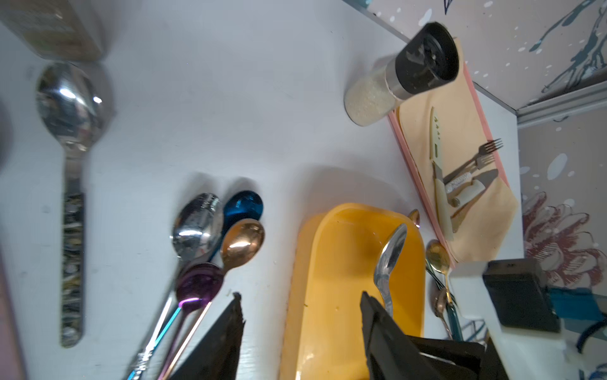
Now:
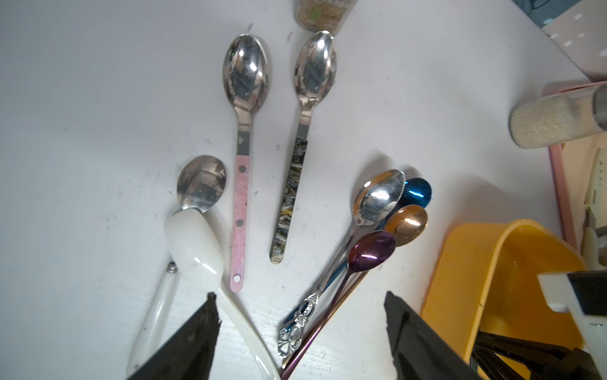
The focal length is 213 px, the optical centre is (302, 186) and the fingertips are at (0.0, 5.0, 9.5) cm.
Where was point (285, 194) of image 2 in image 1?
[64, 264]
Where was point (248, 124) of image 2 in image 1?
out of view
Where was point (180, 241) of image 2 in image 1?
out of view
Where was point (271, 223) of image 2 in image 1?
[57, 302]
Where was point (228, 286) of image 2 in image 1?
out of view
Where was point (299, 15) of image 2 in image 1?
[32, 47]
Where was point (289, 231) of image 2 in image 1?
[85, 302]
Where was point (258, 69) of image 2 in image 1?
out of view
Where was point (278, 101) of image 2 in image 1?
[31, 153]
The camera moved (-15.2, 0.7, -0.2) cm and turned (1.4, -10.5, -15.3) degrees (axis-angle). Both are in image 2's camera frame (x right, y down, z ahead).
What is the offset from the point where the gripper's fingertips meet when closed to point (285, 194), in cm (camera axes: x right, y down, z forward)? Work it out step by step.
Match in image 1: (64, 264)
Lens distortion: small
With the camera's turn undone = (64, 264) rotated by (-1.4, 10.5, 15.3) degrees = (126, 206)
Disparity in x = 126 − 285 = -159 px
Pixels from centre = 126 − 302 = -176 px
Depth = (focal length × move right − pixels from centre × move ahead) / disparity = (213 × (-15.2) − (-176) × (-0.2)) / (-159) = (-3237.6 − 35.2) / (-159) = -3272.8 / (-159) = 20.6 cm
Right of the camera = (x − centre x) × depth / focal length = (285 − 302) × 20.6 / 213 = -1.6 cm
Down from the camera = (y − centre y) × depth / focal length = (194 − 186) × 20.6 / 213 = 0.8 cm
Offset = (right, down, depth) − fingertips = (-1.6, 0.8, 20.6) − (0.0, 5.0, 9.5) = (-1.6, -4.2, 11.1) cm
Would closing now pinch that exact spot? no
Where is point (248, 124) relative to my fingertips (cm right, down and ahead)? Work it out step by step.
Match in image 1: out of view, so can't triangulate
Depth by eye ≈ 20.0 cm
Right of the camera ≈ -5.1 cm
Down from the camera ≈ -5.4 cm
Offset = (right, down, depth) − fingertips = (-5.1, -5.4, 20.0) − (0.0, 5.0, 9.5) = (-5.1, -10.4, 10.5) cm
Would closing now pinch that exact spot? no
